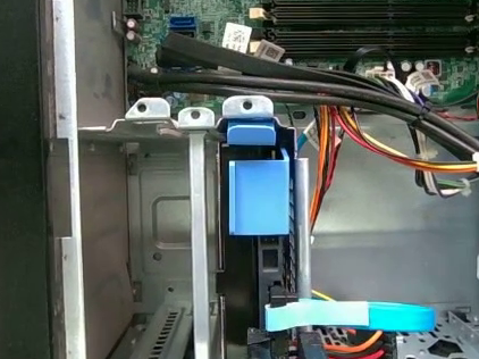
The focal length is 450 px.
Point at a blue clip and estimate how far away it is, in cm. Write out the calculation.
Pixel: (376, 316)
Edge pixels: (266, 315), (434, 315)
Size in the image = 434 - 266 = 168 px
Actual size: about 6.0 cm
Depth = focal length * actual size / size in the image = 450 * 6.0 / 168 = 16.1 cm
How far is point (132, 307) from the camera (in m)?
0.298
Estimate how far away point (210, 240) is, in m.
0.163
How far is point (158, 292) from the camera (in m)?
0.310
